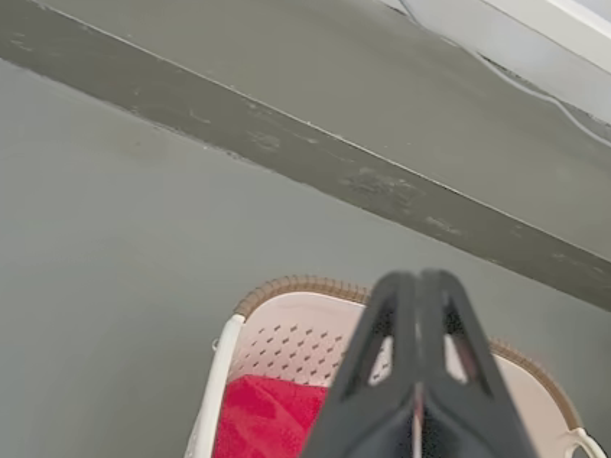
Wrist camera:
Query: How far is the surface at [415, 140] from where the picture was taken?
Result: About 77.3 centimetres
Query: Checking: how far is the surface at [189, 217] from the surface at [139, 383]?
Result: About 18.0 centimetres
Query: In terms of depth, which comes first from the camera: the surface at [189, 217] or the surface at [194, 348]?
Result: The surface at [194, 348]
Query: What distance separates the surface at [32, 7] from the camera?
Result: About 65.8 centimetres
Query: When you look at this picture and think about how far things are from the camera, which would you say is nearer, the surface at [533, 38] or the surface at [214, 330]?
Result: The surface at [214, 330]
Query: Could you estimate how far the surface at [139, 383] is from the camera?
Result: About 54.7 centimetres
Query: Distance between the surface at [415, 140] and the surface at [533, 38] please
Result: About 33.8 centimetres
